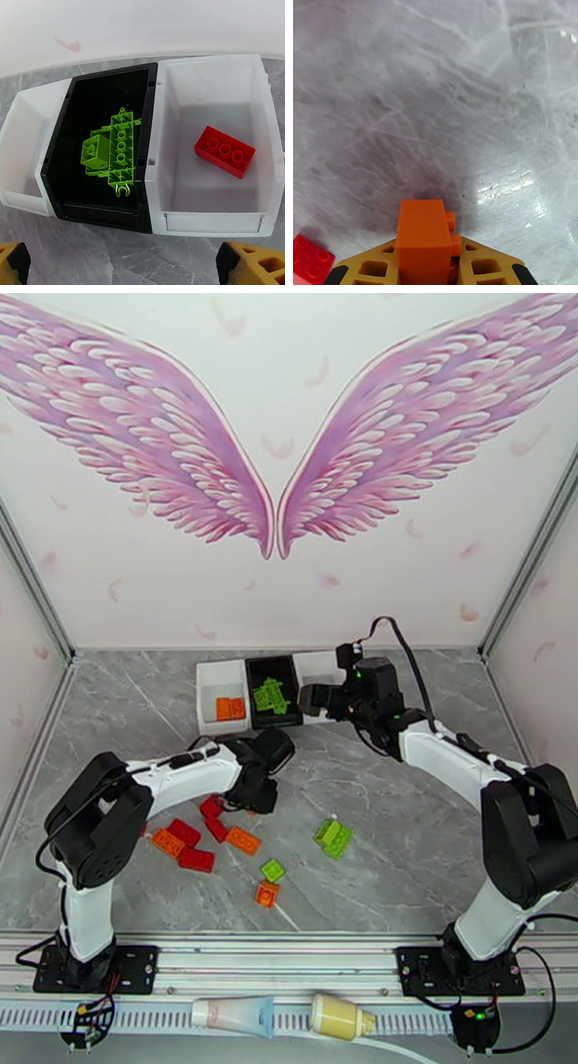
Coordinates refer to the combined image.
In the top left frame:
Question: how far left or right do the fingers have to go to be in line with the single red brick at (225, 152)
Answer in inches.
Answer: Right 4.5 in

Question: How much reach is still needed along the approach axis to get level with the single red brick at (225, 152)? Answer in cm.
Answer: Around 14.5 cm

